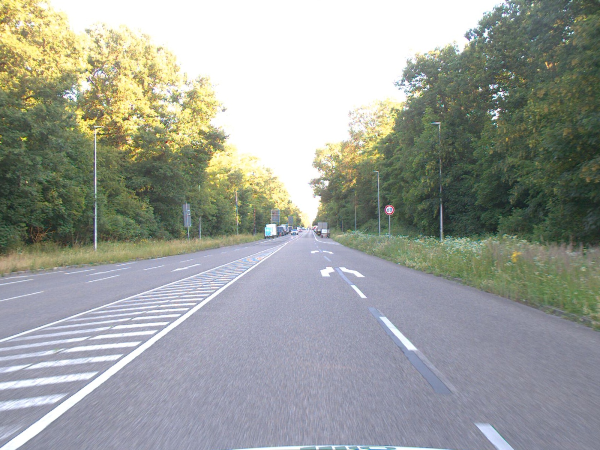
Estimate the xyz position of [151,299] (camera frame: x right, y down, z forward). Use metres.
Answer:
(-3.50, 1.66, 14.40)

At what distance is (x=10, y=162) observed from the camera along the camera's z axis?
34266 millimetres

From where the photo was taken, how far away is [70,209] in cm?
4102

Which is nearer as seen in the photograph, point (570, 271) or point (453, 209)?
point (570, 271)

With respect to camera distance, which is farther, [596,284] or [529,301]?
[529,301]

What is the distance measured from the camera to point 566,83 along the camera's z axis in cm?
2426

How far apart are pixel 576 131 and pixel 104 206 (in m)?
34.1

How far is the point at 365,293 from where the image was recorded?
15.2m

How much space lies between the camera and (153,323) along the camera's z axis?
10.3 m

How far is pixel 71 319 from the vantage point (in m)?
11.3

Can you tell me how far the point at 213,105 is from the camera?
197 feet

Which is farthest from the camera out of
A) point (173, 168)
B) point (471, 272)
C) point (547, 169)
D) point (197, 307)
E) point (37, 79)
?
point (173, 168)

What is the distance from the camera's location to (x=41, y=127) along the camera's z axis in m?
29.2

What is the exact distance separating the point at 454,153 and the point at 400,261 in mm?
16872

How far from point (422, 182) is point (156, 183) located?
2930cm

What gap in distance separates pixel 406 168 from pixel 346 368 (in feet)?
146

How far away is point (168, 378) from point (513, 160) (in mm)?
26344

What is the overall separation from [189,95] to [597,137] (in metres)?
47.0

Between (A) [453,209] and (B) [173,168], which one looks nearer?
(A) [453,209]

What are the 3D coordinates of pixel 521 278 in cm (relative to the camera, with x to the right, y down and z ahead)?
(510, 117, 1380)

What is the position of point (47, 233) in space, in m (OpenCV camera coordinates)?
(-17.37, 0.58, 42.17)

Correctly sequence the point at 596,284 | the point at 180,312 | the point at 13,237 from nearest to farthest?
the point at 596,284 → the point at 180,312 → the point at 13,237

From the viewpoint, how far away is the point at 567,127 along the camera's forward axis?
20711 millimetres
